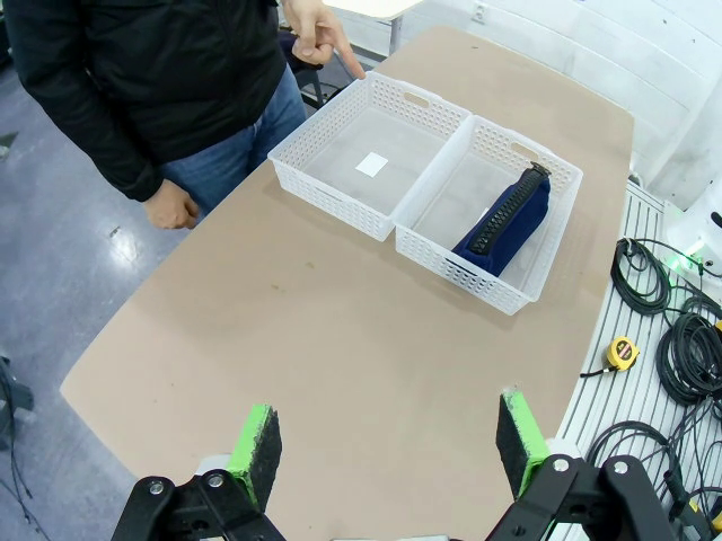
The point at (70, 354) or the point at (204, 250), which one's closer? The point at (204, 250)
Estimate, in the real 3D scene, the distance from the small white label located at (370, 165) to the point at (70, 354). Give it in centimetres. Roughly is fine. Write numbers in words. One hundred forty-six centimetres
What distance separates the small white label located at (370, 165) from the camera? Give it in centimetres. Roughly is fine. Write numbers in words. Sixty-six centimetres
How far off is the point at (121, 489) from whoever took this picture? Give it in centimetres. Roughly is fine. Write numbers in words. One hundred eleven centimetres
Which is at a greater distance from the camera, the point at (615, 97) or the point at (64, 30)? The point at (615, 97)
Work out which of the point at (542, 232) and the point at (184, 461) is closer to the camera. The point at (184, 461)
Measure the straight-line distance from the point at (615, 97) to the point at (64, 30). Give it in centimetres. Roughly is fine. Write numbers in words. Two hundred seven centimetres
